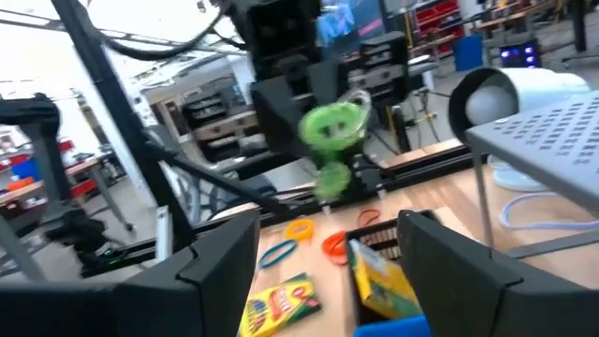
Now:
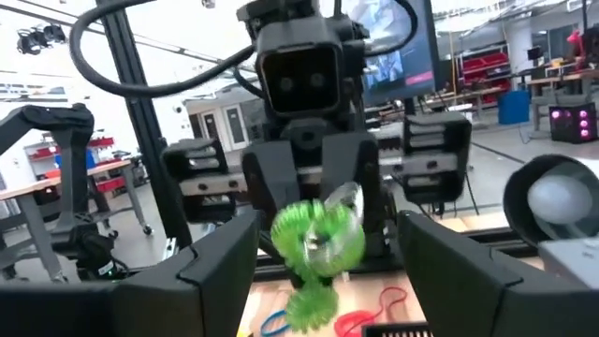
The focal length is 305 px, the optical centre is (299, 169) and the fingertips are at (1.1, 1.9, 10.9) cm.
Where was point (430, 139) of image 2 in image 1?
[380, 56]
